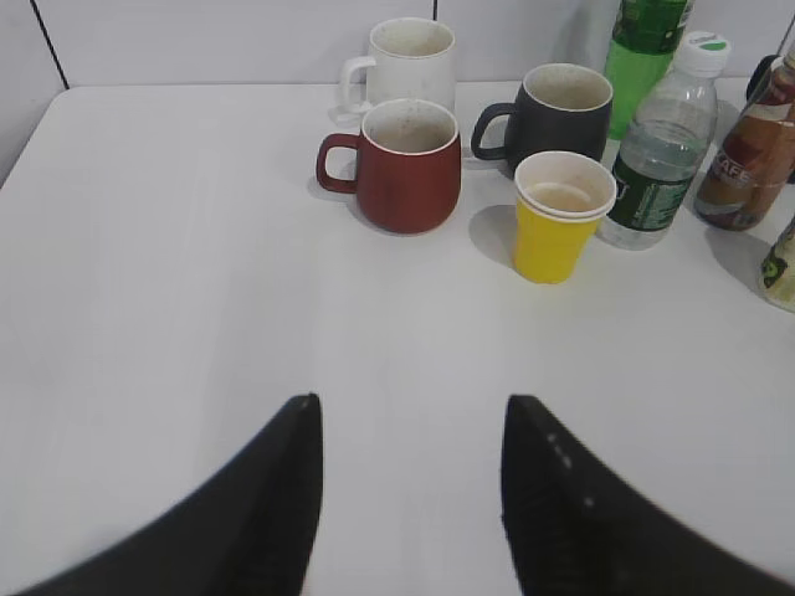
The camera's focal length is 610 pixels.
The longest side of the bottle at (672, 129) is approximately 16.7 cm.
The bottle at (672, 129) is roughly 5.4 cm across.
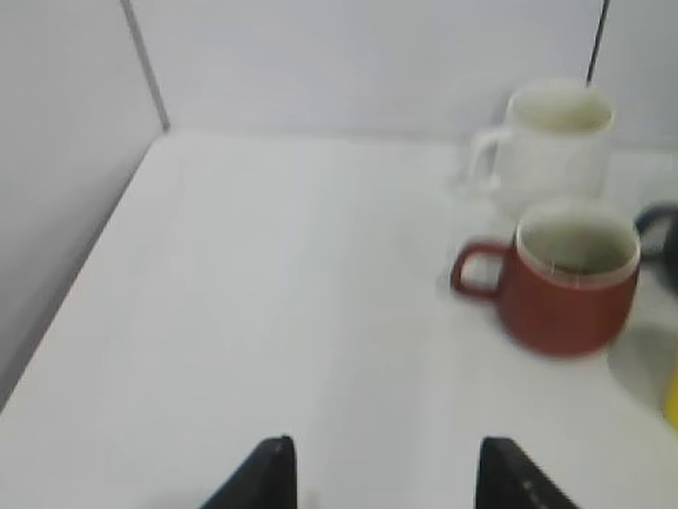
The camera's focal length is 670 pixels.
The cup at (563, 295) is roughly 9.2 cm across.
